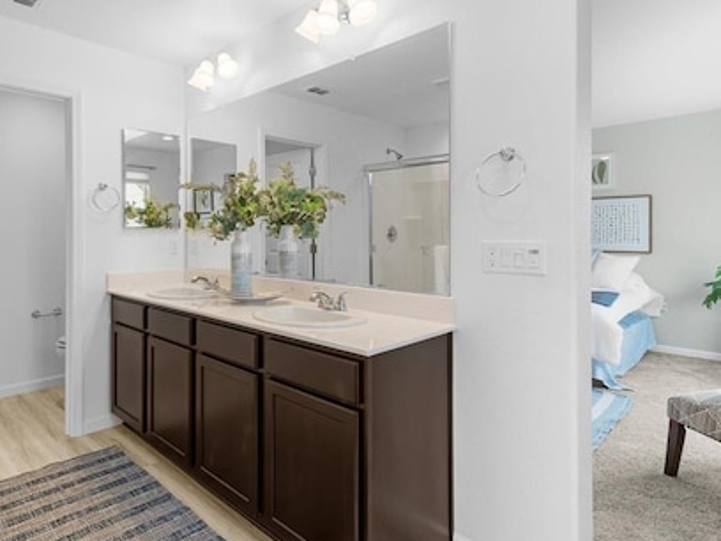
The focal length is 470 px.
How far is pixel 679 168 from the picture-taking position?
5100 mm

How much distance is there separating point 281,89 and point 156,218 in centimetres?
123

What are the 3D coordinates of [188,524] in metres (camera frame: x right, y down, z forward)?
(-0.72, 1.04, 1.94)

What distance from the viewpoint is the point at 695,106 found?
4785 millimetres

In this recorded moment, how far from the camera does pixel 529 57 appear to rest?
1.64 m

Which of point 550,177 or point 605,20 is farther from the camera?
point 605,20

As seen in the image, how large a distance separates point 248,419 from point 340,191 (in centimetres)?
113

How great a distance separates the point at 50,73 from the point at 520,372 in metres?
2.81

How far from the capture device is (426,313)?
1.96 meters

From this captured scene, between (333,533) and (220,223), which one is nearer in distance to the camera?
(333,533)

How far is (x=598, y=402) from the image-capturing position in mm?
3735

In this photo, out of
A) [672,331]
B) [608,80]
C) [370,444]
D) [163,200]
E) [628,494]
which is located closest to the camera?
[370,444]

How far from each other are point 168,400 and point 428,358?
1.35 m

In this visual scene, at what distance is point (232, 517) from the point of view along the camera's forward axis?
6.64 ft

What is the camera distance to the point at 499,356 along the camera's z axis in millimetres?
1773

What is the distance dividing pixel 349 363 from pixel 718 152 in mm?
4938

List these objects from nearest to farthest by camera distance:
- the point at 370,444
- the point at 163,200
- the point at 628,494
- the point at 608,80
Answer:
the point at 370,444
the point at 628,494
the point at 163,200
the point at 608,80

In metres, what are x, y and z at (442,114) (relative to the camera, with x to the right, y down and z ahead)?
(0.30, -0.61, 1.88)

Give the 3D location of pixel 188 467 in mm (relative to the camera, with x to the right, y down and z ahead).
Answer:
(-823, 921, 2202)

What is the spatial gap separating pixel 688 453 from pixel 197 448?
2.60m

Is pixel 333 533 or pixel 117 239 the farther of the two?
pixel 117 239

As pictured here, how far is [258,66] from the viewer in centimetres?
256

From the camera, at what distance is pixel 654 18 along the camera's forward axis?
2797 mm
